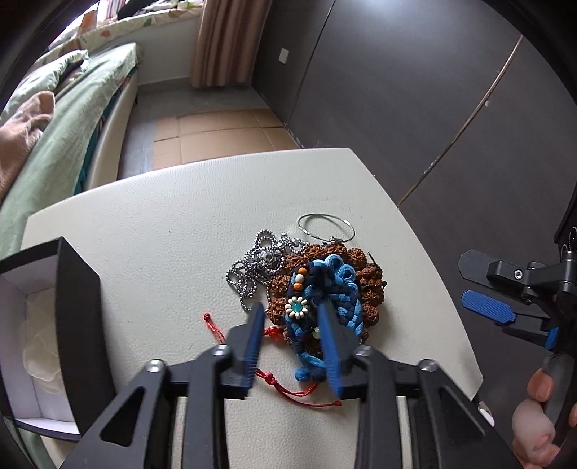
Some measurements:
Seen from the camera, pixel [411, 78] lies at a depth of 16.0 inches.
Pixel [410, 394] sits 2.4 inches from the camera.
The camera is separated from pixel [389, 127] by 21.4 inches.
